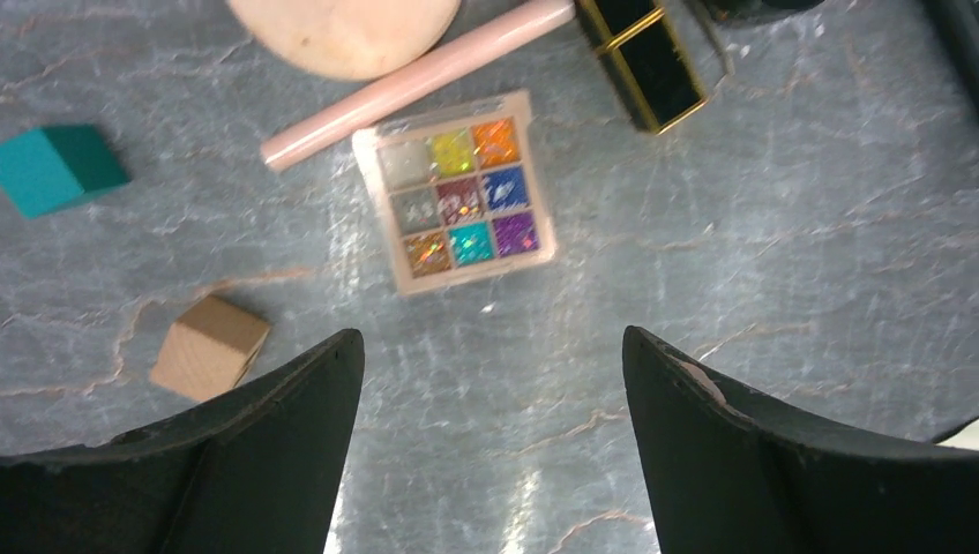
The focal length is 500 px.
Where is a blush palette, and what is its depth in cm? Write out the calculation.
Position in the image: (447, 164)
Endpoints: (438, 111), (479, 278)
Span in pixels = sqrt((479 - 438)**2 + (278 - 111)**2) = 172 px
Physical span ~ 7.1 cm
Depth = focal length * physical span / span in pixels = 500 * 7.1 / 172 = 20.6 cm
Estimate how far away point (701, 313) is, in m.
0.24
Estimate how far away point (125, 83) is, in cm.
18.9
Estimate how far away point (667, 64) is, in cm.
18.1
